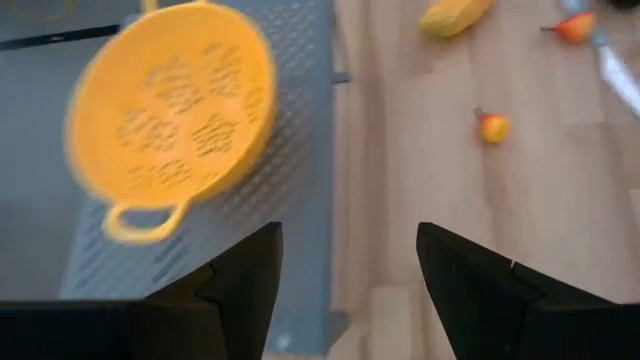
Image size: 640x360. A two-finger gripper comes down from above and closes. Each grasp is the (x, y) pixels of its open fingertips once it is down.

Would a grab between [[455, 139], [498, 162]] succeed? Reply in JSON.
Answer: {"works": false, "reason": "misses"}

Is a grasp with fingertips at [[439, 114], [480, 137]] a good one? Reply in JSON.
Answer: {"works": false, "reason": "finger_hits_object"}

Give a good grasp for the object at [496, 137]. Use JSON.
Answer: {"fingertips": [[467, 120], [511, 143]]}

